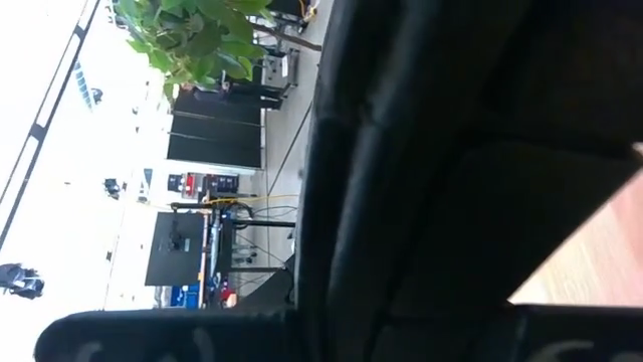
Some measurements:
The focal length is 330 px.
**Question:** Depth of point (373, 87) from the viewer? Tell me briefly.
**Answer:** Depth: 0.045 m.

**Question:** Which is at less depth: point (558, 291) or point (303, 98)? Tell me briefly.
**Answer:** Point (558, 291) is in front.

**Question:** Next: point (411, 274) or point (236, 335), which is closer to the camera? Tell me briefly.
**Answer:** point (236, 335)

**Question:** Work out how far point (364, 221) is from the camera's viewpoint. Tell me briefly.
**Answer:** Around 0.053 m.

